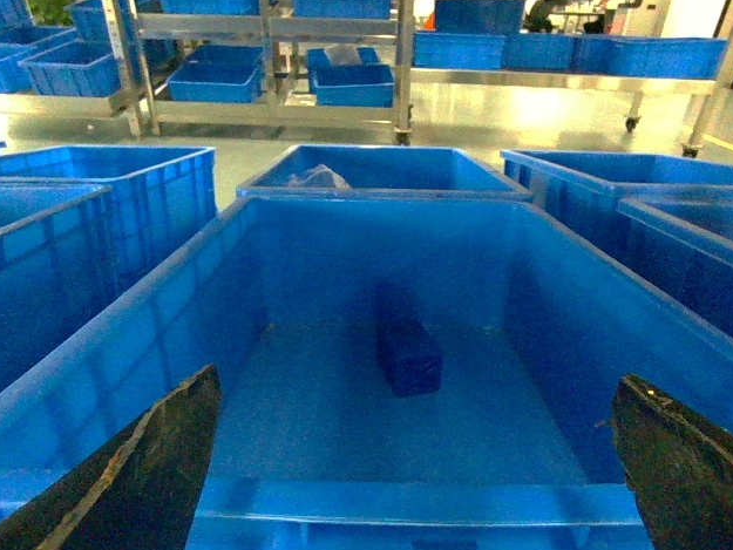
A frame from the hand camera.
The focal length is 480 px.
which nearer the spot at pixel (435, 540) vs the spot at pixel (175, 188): spot at pixel (435, 540)
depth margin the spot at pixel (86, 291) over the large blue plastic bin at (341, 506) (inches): 14.5
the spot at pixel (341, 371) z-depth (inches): 18.8
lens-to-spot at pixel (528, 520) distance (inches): 5.3
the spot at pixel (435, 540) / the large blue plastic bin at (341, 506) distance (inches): 1.4
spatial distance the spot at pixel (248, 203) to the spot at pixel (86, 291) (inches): 7.8
